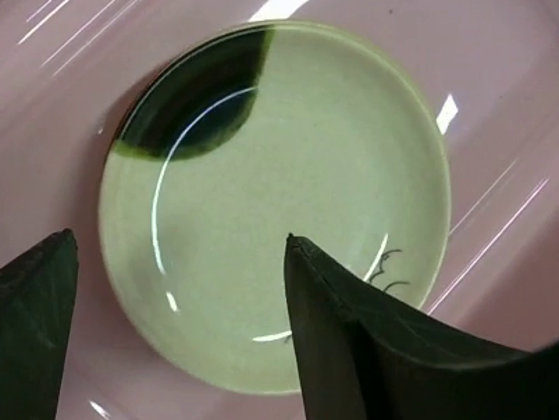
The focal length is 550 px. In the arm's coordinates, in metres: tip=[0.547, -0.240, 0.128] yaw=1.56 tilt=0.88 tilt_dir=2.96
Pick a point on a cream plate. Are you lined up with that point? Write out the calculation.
Cream plate: at (281, 130)
Spot straight below the gripper: (153, 225)
Error right in the picture ≈ 0.056 m
Error up in the picture ≈ 0.040 m
Picture right, in the arm's axes = (cos(yaw), sin(yaw)) = (cos(1.56), sin(1.56)) = (0.011, 1.000)
Picture up, in the arm's axes = (-sin(yaw), cos(yaw)) = (-1.000, 0.011)
Move = error right × picture right + error up × picture up = 0.056 × (0.011, 1.000) + 0.040 × (-1.000, 0.011) = (-0.039, 0.056) m
Goal = tip + move = (0.547, -0.240) + (-0.039, 0.056) = (0.508, -0.184) m
Distance to move = √((-0.039)² + 0.056²) = 0.068 m
Lined up (within 0.02 m)? 0.068 ≥ 0.02, so no
